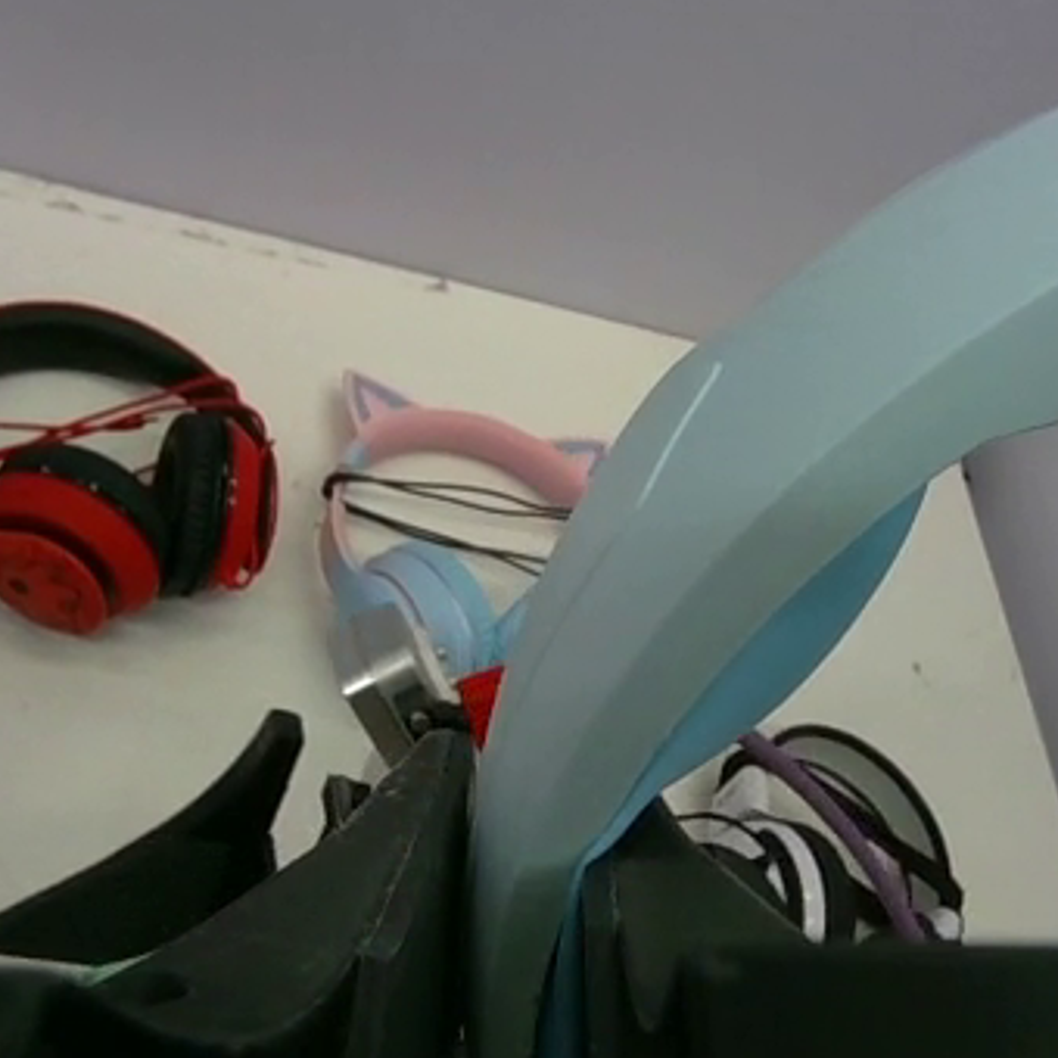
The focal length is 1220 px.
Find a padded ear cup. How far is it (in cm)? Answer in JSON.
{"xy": [60, 493], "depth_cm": 51.7}
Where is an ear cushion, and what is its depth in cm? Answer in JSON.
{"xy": [194, 468], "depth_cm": 55.4}
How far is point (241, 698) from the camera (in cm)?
60.2
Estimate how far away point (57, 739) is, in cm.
55.2
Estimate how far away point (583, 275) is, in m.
0.816
